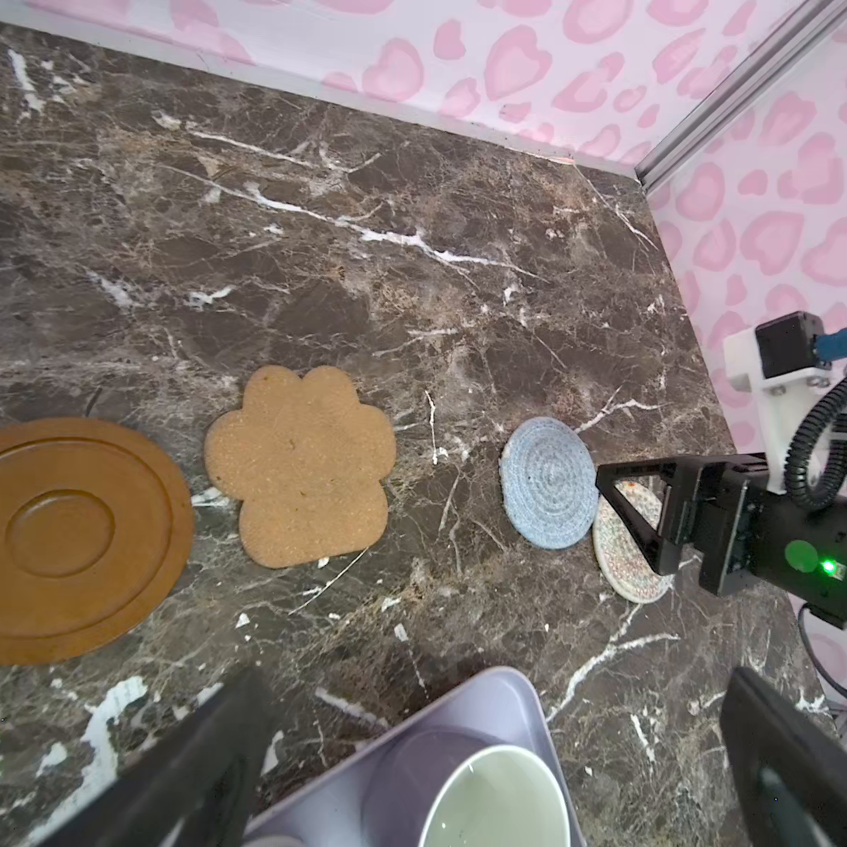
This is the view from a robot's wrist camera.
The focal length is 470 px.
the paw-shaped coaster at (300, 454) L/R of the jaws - left
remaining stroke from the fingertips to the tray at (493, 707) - 14.9 cm
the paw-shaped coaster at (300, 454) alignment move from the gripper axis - 12.0 cm left and 6.6 cm down
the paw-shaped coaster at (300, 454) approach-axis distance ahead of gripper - 20.4 cm
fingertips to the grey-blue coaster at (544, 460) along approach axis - 29.2 cm
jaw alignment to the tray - 0.3 cm right and 22.4 cm down
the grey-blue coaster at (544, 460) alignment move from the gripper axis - 4.9 cm right and 12.4 cm down
